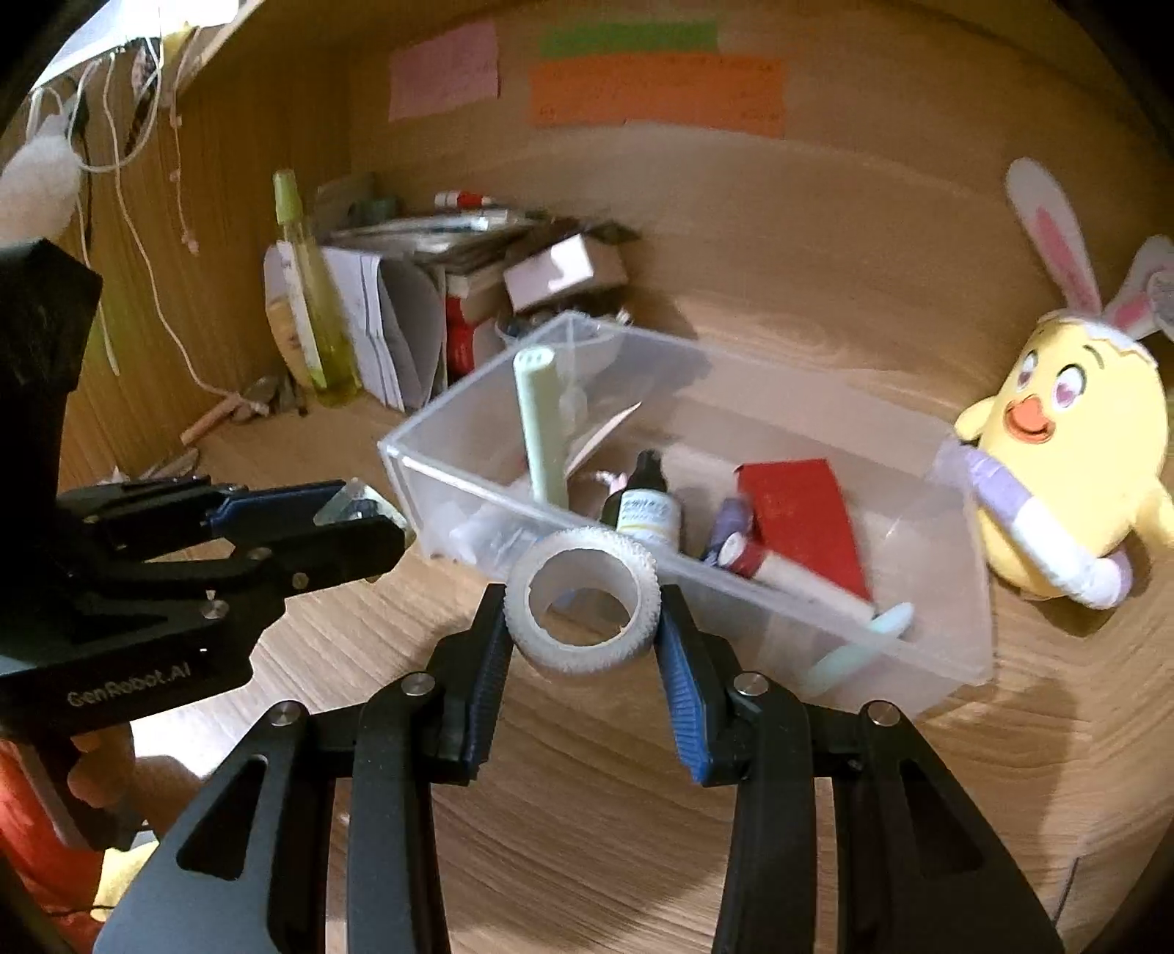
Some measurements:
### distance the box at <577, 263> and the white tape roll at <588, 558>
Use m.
approximately 0.246 m

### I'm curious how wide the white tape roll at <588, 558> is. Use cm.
approximately 3.8 cm

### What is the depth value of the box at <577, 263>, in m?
approximately 0.292 m

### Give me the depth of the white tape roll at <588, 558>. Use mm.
approximately 122 mm

